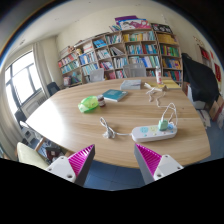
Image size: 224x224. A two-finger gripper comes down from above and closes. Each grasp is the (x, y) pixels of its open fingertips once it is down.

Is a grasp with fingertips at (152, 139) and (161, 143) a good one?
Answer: No

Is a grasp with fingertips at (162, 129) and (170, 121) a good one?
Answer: No

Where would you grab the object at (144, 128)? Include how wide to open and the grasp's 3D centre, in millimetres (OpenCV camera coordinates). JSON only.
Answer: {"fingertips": [[157, 123], [166, 116]], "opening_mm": 70, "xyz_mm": [218, 36, 334]}

